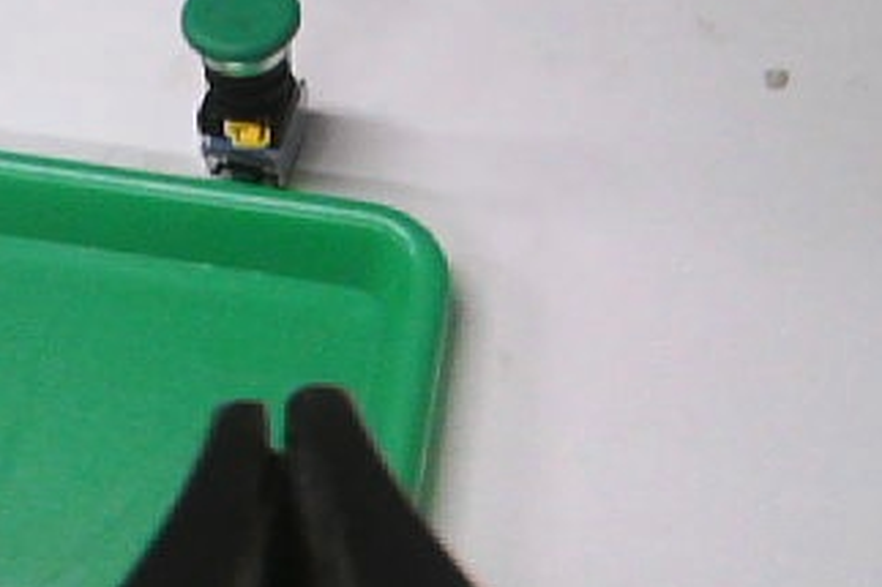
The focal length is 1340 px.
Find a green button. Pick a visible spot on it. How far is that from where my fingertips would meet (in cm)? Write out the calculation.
Where the fingertips would meet: pixel (304, 501), depth ~ 11.7 cm
Green button: pixel (238, 15), depth ~ 42.1 cm
Forward = object depth - fingertip depth = 42.1 - 11.7 = 30.4 cm
Right of the fingertips ~ -1.3 cm
Down from the fingertips ~ -6.9 cm
Distance = sqrt(forward**2 + right**2 + down**2) = sqrt(30.4**2 + (-1.3)**2 + (-6.9)**2) = 31.2 cm
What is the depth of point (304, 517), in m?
0.091
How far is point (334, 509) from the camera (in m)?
0.092
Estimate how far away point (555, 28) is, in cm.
51.1
